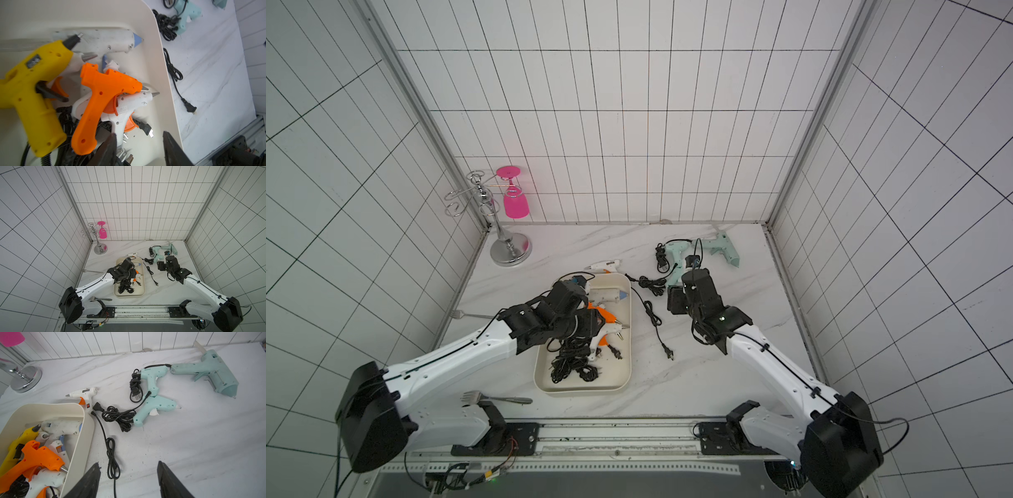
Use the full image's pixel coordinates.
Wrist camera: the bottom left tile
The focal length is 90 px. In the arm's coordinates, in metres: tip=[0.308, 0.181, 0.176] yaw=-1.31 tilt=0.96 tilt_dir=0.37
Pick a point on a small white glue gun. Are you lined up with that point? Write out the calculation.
Small white glue gun: pixel (84, 393)
Where the gripper would land, going straight down: (140, 468)
Offset right in the picture ~ -0.193 m
Offset up in the picture ~ 0.227 m
Picture right, in the arm's axes = (cos(yaw), sin(yaw)) = (cos(-1.31), sin(-1.31)) = (0.258, -0.966)
Picture up, in the arm's axes = (-sin(yaw), cos(yaw)) = (0.966, 0.258)
Move = offset right * picture right + offset up * picture up = -0.193 * (0.258, -0.966) + 0.227 * (0.966, 0.258) = (0.169, 0.245) m
Target = tip + move = (0.308, 0.181) + (0.169, 0.245) = (0.477, 0.426) m
Distance to move = sqrt(0.169**2 + 0.245**2) = 0.298 m
Lined up (within 0.02 m)? 0.298 >= 0.02, so no
